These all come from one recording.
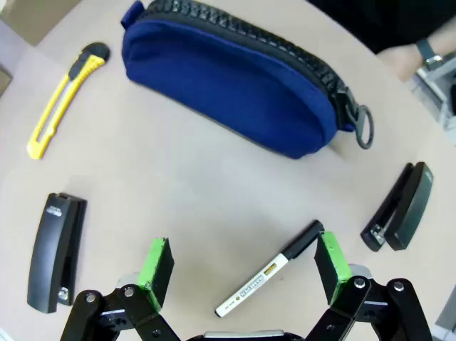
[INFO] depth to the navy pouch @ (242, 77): 0.20 m
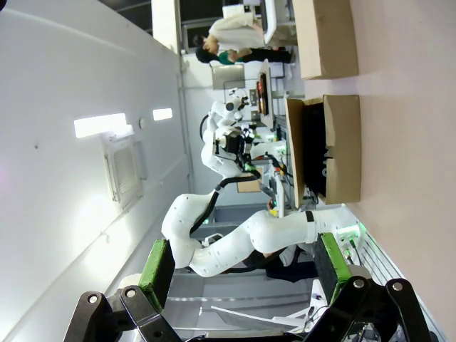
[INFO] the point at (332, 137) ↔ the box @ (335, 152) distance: 0.03 m
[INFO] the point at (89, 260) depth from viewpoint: 2.07 m
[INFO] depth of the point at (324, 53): 0.46 m
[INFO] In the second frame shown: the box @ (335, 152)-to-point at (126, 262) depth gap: 2.25 m
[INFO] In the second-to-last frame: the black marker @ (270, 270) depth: 0.24 m
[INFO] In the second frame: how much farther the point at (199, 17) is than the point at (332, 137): 4.79 m
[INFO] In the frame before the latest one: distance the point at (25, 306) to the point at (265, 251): 0.29 m
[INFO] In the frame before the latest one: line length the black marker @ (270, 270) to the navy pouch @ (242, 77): 0.18 m
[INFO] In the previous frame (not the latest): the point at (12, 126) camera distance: 0.22 m
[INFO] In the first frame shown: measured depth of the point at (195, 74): 0.22 m
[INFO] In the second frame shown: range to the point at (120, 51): 2.95 m
